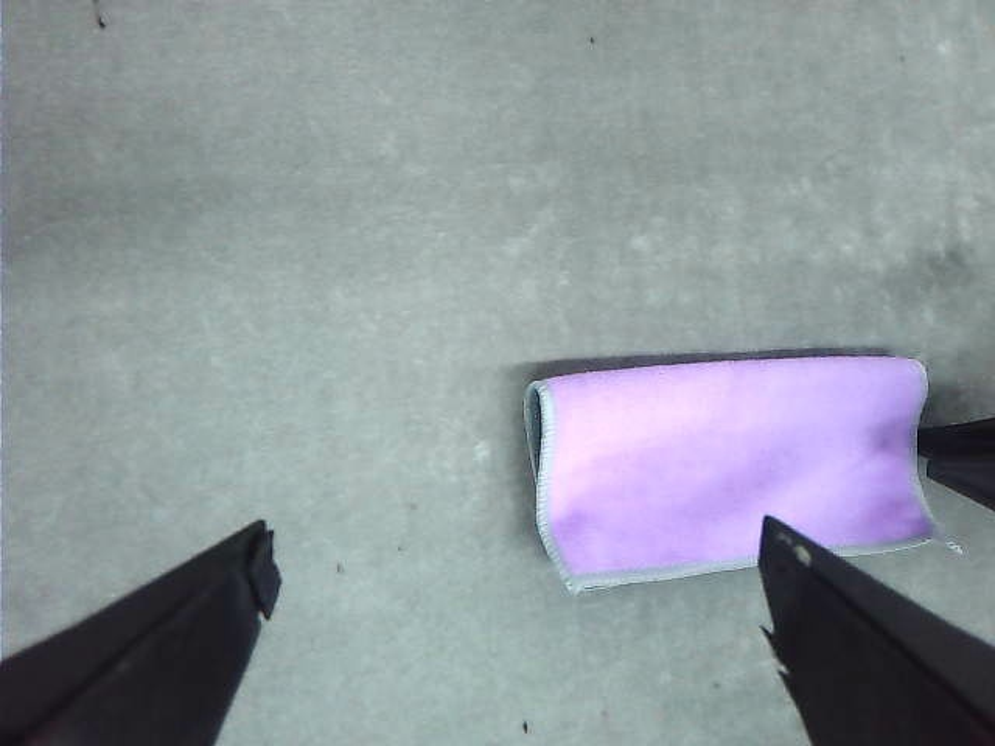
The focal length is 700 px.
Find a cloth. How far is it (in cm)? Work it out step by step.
Location: (722, 467)
Edges: (721, 361), (744, 567)
Apparent size = sqrt((744 - 721)**2 + (567 - 361)**2) = 207 px
True size ~ 11.6 cm
Distance = focal length * true size / apparent size = 700 * 11.6 / 207 = 39.2 cm
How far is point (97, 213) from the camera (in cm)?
30.4
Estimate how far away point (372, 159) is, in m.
0.347
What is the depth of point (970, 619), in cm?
46.3
